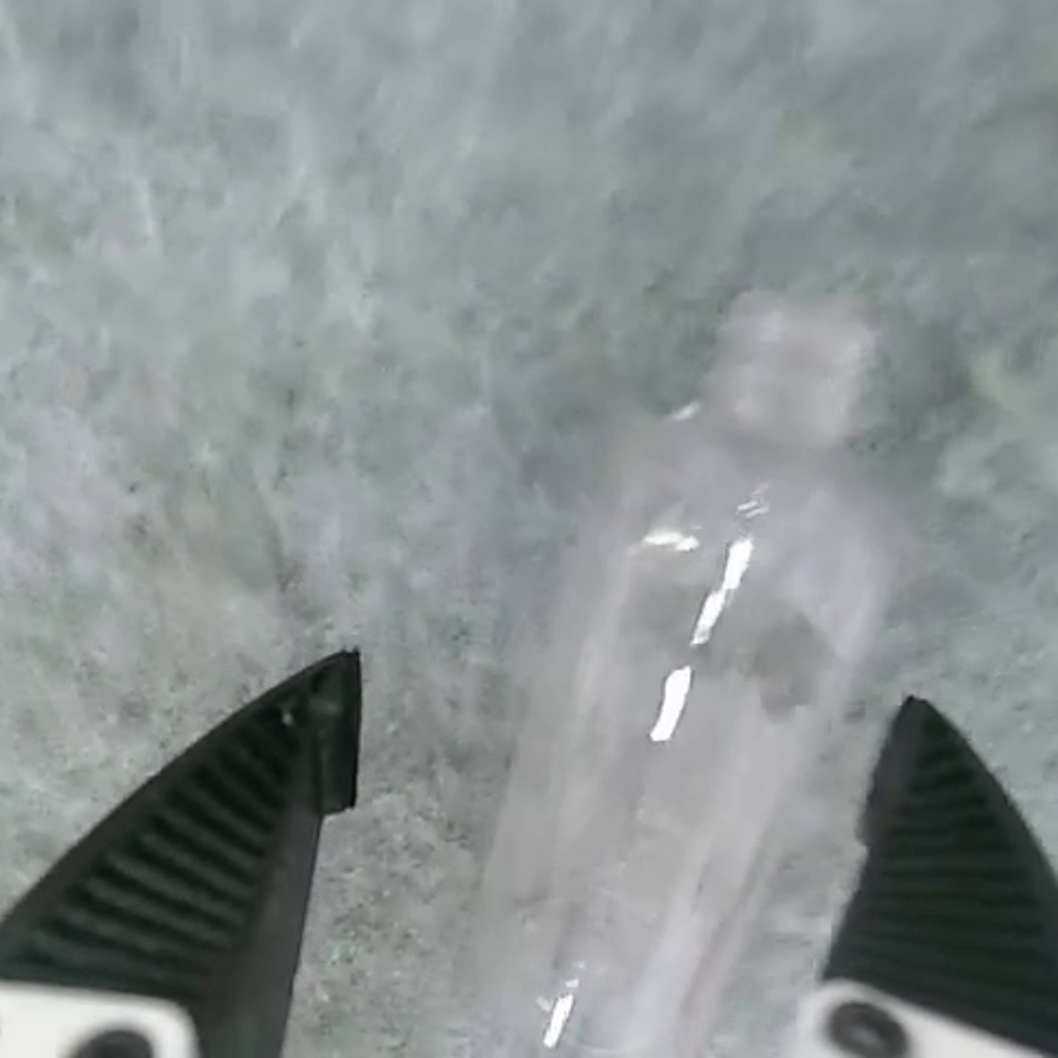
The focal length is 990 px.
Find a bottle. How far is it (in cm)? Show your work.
Position in the image: (691, 688)
Endpoints: (550, 647), (821, 740)
Apparent span = √((821 - 550)² + (740 - 647)²) = 287 px
Real span ≈ 5.0 cm
Depth = focal length × real span / apparent span = 990 × 5.0 / 287 = 17.2 cm
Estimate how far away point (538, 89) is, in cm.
13.3
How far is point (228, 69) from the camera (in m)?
0.132
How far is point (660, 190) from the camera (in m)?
0.137
